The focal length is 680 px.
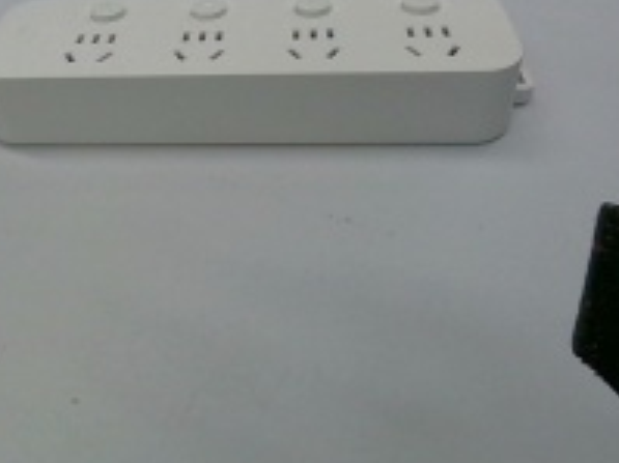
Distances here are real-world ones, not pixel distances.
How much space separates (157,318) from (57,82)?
4.05 inches

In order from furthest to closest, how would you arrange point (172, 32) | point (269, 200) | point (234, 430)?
point (172, 32)
point (269, 200)
point (234, 430)

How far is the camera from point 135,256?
8.34 inches

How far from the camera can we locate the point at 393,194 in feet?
0.781

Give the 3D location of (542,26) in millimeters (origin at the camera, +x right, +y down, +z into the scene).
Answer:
(107, -96, 328)

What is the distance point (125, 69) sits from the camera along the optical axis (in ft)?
0.779

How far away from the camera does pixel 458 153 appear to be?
0.256m

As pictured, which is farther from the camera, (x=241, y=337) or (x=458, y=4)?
(x=458, y=4)

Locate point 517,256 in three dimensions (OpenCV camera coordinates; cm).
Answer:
(6.2, 0.7, 21.6)

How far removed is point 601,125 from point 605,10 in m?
0.100

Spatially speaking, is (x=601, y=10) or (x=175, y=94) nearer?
(x=175, y=94)

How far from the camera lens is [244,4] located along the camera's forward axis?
275 millimetres

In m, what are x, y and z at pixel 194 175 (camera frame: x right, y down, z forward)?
(-0.042, -0.020, 0.244)

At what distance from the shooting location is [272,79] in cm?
23.7

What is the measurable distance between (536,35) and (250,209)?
0.571 feet

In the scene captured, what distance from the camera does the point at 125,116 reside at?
0.807ft

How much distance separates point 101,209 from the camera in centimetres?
22.8

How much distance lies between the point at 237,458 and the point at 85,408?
1.66 inches

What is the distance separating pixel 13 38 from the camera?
25.8 centimetres

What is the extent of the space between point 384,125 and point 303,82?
3.5 cm

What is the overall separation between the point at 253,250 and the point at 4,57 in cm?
12.8

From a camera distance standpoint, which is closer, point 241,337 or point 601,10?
point 241,337

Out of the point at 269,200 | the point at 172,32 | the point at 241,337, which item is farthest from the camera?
the point at 172,32
